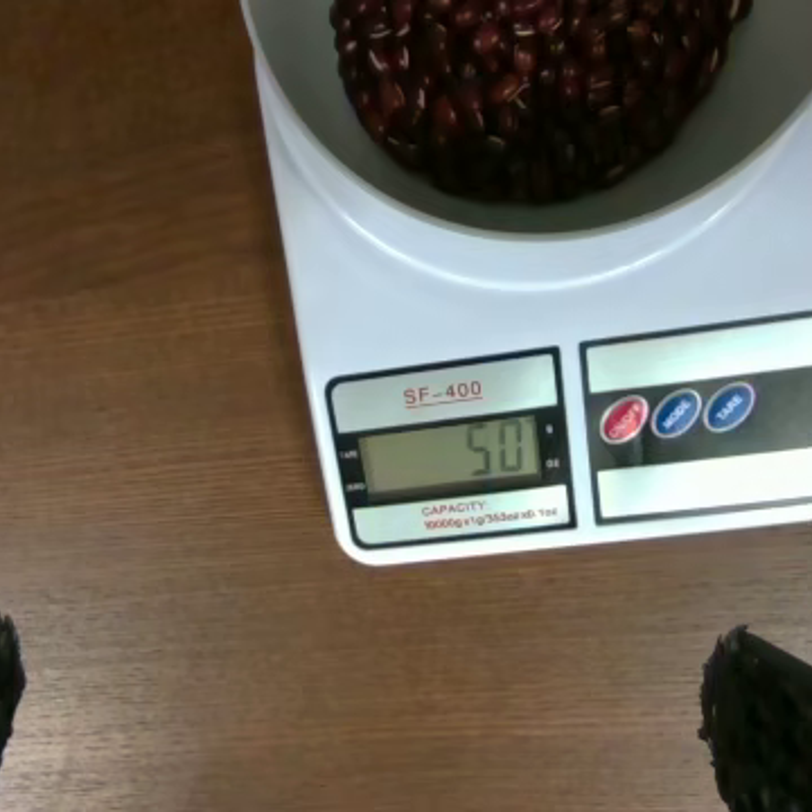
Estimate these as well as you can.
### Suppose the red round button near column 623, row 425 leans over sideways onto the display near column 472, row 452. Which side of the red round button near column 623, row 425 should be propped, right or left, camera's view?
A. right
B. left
B

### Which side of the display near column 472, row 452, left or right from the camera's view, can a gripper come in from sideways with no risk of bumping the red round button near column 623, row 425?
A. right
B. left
B

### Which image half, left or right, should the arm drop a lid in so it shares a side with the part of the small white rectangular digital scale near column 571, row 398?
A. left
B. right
B

